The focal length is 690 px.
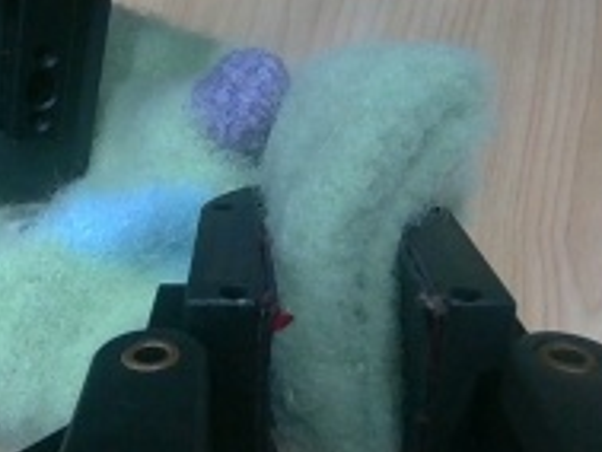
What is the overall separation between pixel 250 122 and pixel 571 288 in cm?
15.3

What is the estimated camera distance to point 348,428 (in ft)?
0.282

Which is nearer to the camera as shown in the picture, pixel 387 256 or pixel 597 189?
pixel 387 256

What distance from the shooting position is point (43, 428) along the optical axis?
0.284 feet

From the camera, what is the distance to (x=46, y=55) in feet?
0.334

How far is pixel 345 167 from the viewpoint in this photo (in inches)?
3.37

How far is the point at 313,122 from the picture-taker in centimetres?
9.1

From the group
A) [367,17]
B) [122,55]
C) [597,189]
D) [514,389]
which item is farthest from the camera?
[367,17]

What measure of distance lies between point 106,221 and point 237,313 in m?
0.028

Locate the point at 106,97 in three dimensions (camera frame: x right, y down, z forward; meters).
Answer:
(-0.032, -0.021, 0.111)

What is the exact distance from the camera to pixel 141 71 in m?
0.113

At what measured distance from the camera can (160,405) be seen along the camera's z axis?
6.1 cm

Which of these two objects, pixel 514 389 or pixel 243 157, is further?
pixel 243 157

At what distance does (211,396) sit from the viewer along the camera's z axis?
7.4 cm

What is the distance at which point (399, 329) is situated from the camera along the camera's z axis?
8.7 centimetres

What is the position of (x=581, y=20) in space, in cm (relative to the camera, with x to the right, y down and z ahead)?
(9.7, -7.1, 24.6)

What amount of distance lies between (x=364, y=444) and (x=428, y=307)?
0.073ft

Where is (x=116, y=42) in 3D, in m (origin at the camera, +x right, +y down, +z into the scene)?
(-0.032, -0.031, 0.116)

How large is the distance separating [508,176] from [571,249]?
0.032 meters

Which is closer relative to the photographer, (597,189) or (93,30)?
(93,30)

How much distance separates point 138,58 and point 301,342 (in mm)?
59

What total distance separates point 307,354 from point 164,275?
0.071ft

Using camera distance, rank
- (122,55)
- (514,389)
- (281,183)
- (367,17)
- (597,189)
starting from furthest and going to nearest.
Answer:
1. (367,17)
2. (597,189)
3. (122,55)
4. (281,183)
5. (514,389)
